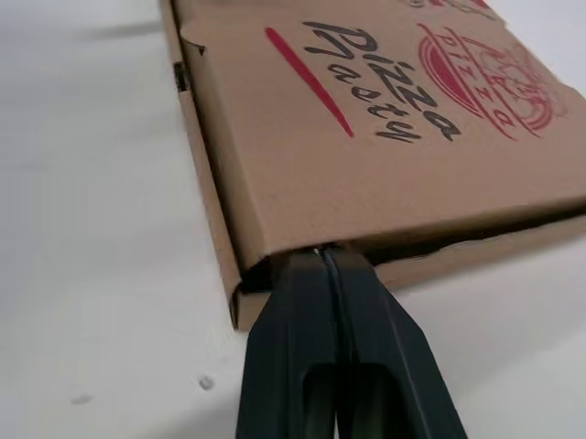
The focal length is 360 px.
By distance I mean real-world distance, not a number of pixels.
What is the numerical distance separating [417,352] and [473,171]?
3.43 inches

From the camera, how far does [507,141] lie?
0.480ft

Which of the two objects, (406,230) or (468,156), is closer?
(406,230)

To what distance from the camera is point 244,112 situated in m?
0.112

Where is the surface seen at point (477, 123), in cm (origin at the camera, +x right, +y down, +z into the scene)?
(7.6, -4.0, 14.6)

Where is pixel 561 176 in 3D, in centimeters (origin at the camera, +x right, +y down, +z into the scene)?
(10.8, -1.8, 14.3)

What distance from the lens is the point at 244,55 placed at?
4.94 inches

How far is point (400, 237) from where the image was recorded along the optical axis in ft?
0.343

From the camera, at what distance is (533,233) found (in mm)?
127

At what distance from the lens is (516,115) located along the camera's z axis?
0.159 m

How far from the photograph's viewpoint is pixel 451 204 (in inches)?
4.44

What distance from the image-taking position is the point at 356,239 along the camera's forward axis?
9.7 cm

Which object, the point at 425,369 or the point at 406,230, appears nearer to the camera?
the point at 425,369

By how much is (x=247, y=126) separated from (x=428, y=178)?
0.198ft

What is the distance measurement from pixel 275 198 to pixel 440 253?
0.194ft

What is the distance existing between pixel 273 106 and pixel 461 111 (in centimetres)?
8.3

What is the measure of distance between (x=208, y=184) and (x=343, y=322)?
0.232 ft

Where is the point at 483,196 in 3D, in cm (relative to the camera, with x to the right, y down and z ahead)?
(6.4, -0.8, 12.0)

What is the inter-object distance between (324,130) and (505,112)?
3.78 inches

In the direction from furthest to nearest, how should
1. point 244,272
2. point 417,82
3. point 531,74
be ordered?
point 531,74 → point 417,82 → point 244,272

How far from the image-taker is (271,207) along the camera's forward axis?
0.094 metres

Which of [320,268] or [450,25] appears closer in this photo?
[320,268]

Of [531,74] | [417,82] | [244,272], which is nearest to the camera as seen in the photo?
[244,272]
